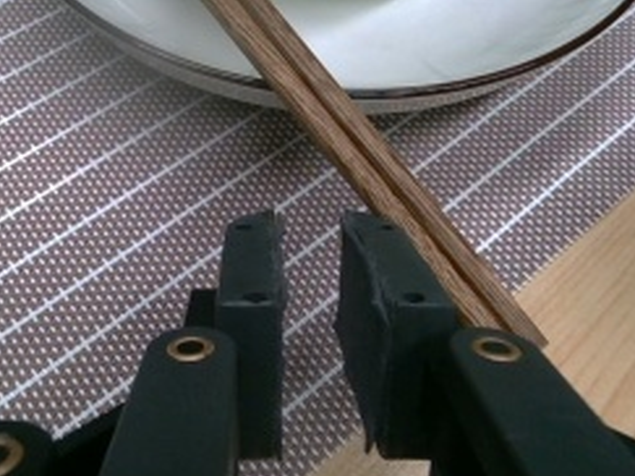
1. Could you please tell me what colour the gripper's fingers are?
The gripper's fingers are black.
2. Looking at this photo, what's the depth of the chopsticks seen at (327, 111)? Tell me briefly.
The chopsticks seen at (327, 111) is at a depth of 15 cm.
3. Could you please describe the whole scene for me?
A pair of wooden chopsticks rests across the dark rim of a white dish, which sits on a woven placemat with pale lines. Part of a light wooden surface shows at the right, and the two fingers of a gripper reach in from the bottom.
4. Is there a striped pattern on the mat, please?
Yes, it has light stripes.
